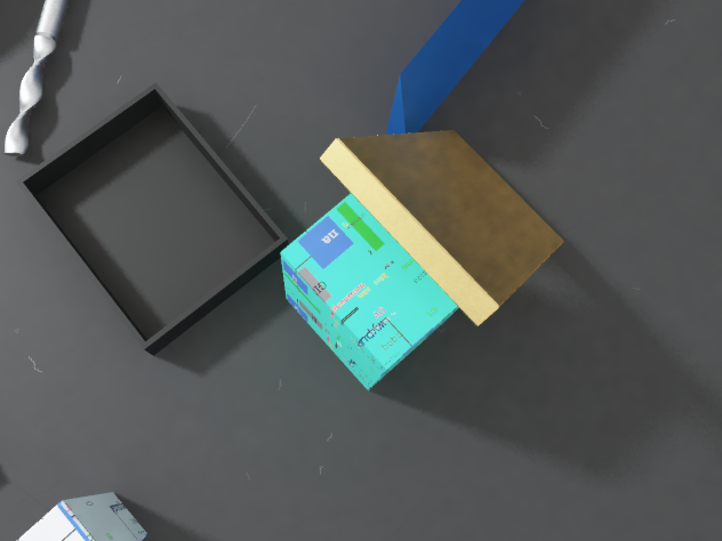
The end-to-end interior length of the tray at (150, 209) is 8.7 centimetres.
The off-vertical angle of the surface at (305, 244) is 90°.
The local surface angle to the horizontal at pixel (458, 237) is 52°.
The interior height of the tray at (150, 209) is 1.6 centimetres.
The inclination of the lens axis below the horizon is 75°.
